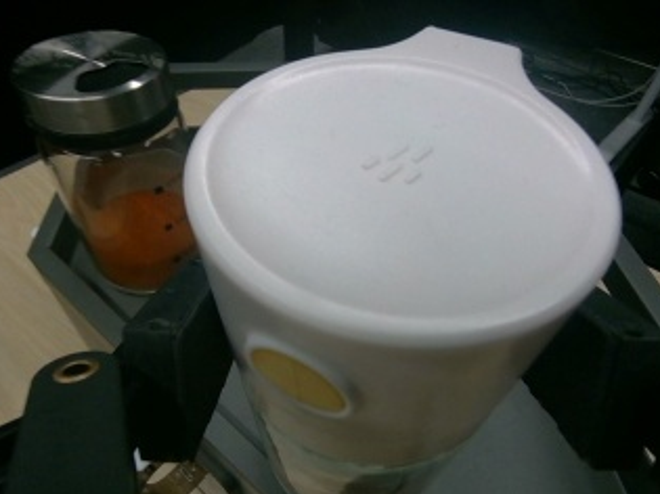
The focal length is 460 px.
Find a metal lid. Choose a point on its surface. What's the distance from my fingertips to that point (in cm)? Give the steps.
Where the fingertips would meet: at (363, 286), depth ≈ 11.2 cm
Metal lid: at (89, 78), depth ≈ 15.5 cm
Ahead = object depth − fingertip depth = 15.5 − 11.2 = 4.3 cm
Right of the fingertips ≈ -9.1 cm
Down from the fingertips ≈ -6.8 cm
Distance = √(ahead² + right² + down²) = √(4.3² + (-9.1)² + (-6.8)²) = 12.1 cm
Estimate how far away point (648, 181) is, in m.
0.991
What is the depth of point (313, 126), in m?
0.068
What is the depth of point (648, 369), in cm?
7.0
